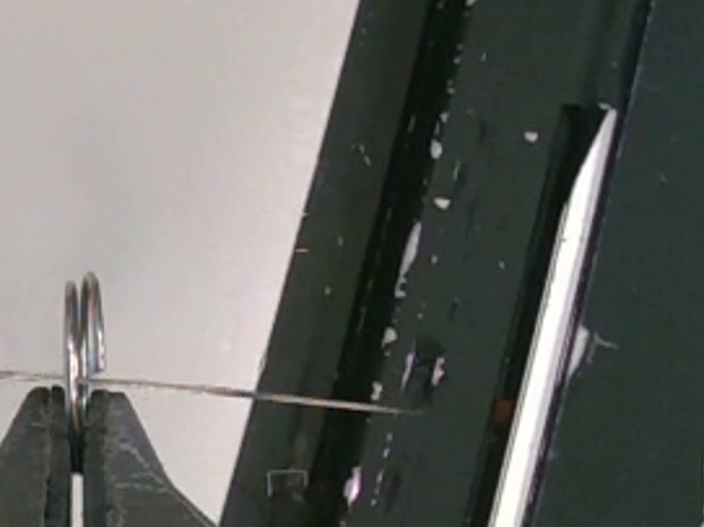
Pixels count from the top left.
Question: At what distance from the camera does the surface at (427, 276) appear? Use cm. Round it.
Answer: 37

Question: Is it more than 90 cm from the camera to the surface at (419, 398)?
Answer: No

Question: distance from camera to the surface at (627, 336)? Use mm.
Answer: 391

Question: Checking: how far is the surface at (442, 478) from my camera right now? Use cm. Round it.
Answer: 37

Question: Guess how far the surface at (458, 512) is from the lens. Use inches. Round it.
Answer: 14

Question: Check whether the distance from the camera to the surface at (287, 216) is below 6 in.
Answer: No

